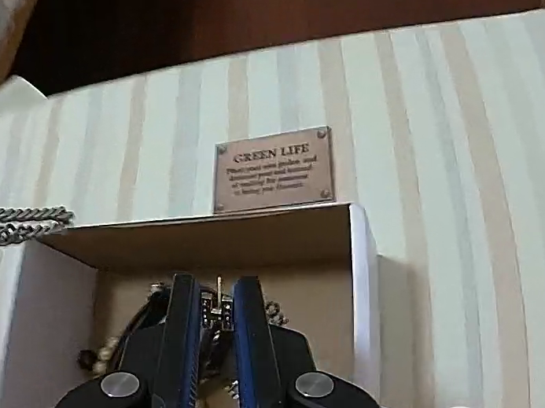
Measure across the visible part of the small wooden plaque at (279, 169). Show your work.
Real size: about 7.2 cm
Opposite edges: (215, 178), (331, 163)
Size in pixels = sqrt((331 - 215)^2 + (178 - 163)^2) = 117 px
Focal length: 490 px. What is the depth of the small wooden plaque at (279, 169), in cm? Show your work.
Distance from the camera = focal length * real size / size in pixels = 490 * 7.2 / 117 = 30.2 cm
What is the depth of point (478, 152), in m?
0.240
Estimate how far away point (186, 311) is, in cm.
10.3
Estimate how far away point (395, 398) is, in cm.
20.4
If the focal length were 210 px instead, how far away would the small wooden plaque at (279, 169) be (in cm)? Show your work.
Distance from the camera = focal length * real size / size in pixels = 210 * 7.2 / 117 = 12.9 cm
